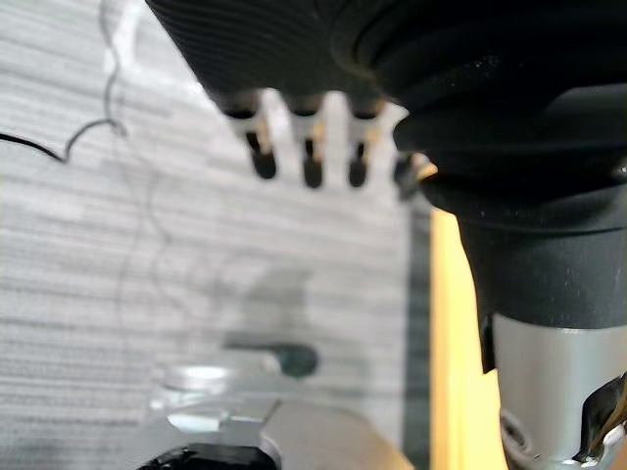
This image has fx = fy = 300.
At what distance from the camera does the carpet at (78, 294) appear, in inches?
approximately 19.8 inches
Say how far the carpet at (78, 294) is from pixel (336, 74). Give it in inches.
approximately 23.8 inches
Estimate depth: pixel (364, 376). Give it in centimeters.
approximately 60.4 centimeters
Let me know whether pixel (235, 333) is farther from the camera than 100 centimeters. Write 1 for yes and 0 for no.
0
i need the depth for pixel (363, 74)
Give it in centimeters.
approximately 7.0 centimeters
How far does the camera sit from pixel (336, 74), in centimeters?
approximately 8.2 centimeters
